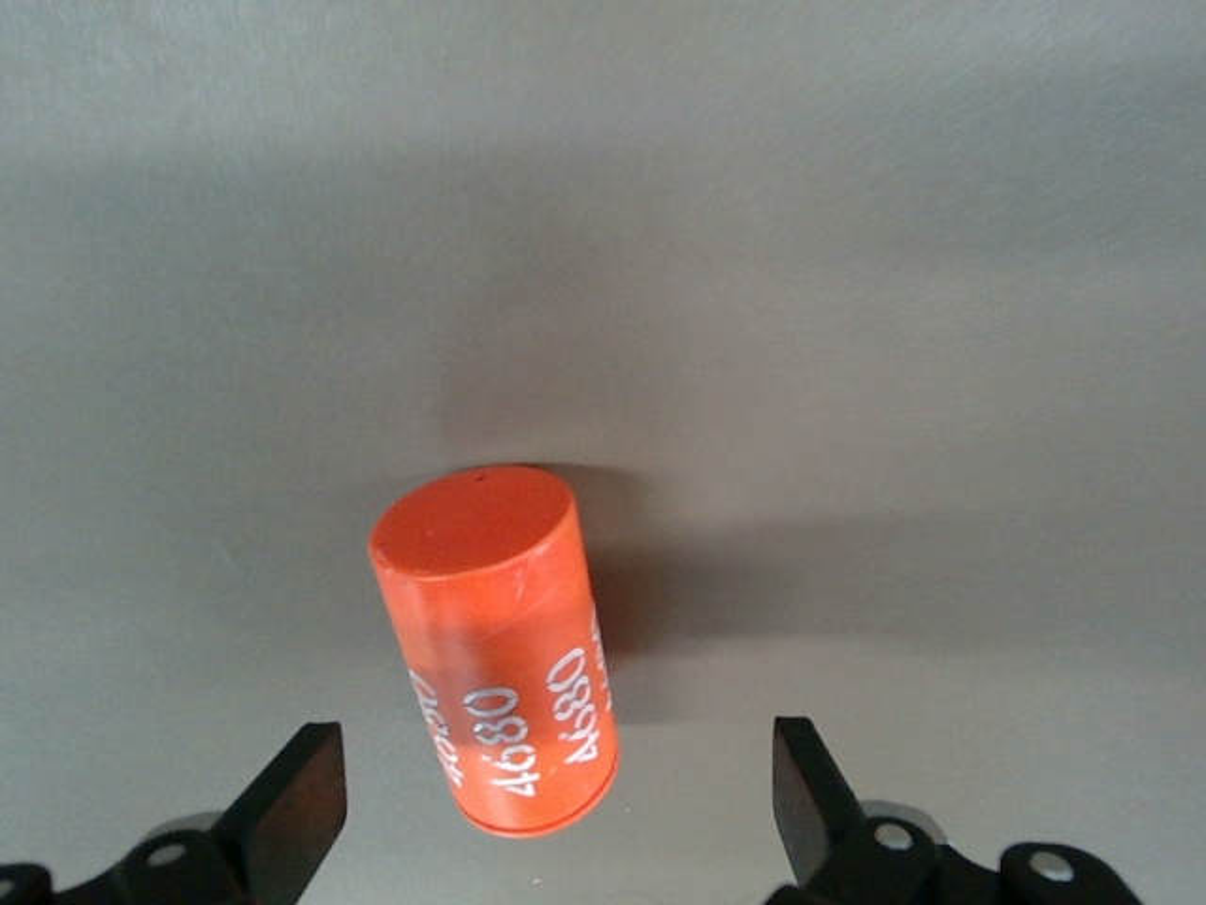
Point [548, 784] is 4 cm above the table.
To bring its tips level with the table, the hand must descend 4 cm.
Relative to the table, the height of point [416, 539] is 3 cm.
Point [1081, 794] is 0 cm above the table.
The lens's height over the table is 15 cm.
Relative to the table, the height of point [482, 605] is 4 cm.
